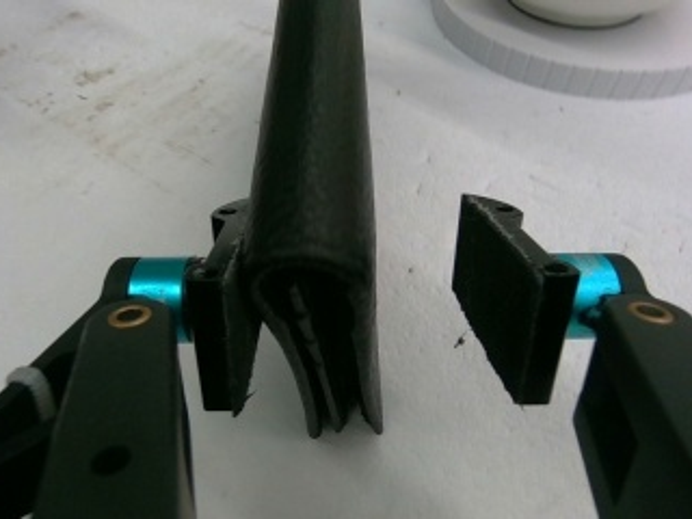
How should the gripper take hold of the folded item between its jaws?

Close the jaws gently on its two flat sides so that it isn't crushed or scratched.

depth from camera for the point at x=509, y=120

Roughly 221 millimeters.

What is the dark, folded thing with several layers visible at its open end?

It looks like a black leather wallet.

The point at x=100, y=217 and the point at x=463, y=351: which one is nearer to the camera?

The point at x=463, y=351.

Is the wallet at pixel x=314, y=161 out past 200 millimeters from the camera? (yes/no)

No.

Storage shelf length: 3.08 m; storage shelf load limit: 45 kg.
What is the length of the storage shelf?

The storage shelf is 3.08 m long.

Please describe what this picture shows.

Two black gripper jaws with shiny blue joints are open on either side of a black folded wallet standing on a white surface, with part of a round white object behind.

